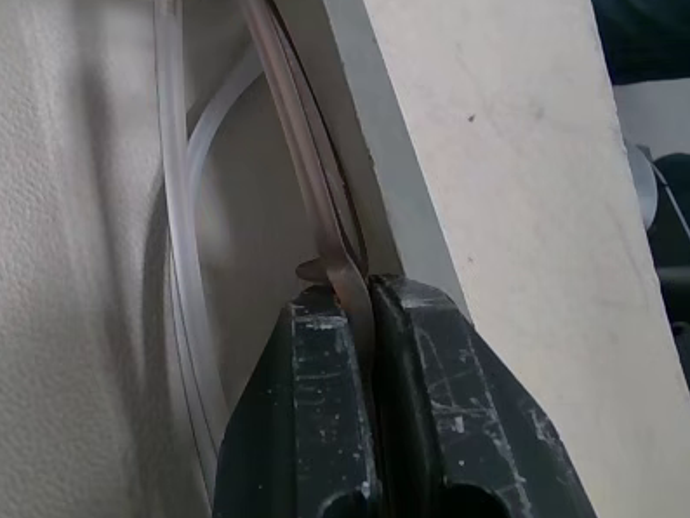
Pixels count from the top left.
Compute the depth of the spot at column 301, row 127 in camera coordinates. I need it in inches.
4.2 in.
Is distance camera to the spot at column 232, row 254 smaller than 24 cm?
Yes.
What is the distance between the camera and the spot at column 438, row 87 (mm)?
187 mm.
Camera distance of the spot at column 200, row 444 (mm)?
105 mm.
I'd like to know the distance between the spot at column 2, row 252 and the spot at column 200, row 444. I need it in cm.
4.3 cm.
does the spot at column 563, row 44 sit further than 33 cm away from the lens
No.
